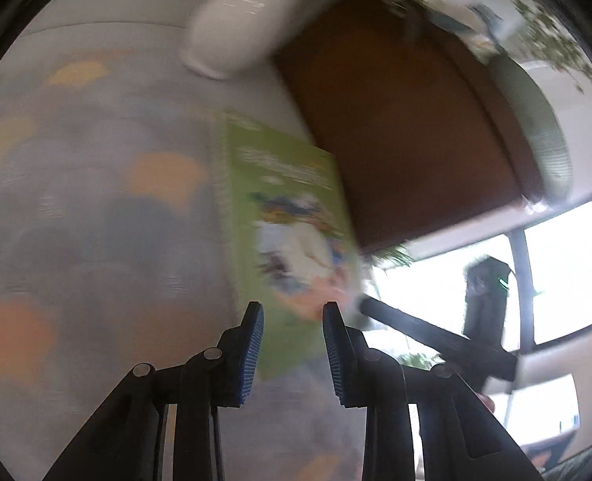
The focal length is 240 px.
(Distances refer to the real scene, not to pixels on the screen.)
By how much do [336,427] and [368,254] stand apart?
0.21m

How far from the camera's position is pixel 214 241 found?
14.9 cm

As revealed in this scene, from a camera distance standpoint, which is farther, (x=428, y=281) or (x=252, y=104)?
(x=428, y=281)

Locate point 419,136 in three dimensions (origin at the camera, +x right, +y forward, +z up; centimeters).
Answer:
(13.6, 22.4, 11.5)

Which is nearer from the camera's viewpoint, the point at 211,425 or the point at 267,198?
the point at 211,425

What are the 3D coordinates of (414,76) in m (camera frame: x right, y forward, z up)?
(0.135, 0.201, 0.186)

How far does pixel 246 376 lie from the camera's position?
7.3 cm

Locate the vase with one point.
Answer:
(232, 29)

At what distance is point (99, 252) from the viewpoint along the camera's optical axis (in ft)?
0.32

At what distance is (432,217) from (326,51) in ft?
0.85

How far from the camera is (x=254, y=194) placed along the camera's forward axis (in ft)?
0.61

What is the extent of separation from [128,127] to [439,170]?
0.29m

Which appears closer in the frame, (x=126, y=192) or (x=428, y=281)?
(x=126, y=192)

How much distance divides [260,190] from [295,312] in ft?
0.33

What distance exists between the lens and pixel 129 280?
0.10m

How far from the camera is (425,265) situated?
1.48m

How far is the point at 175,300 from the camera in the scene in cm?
12.0

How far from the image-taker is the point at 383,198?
0.27 metres
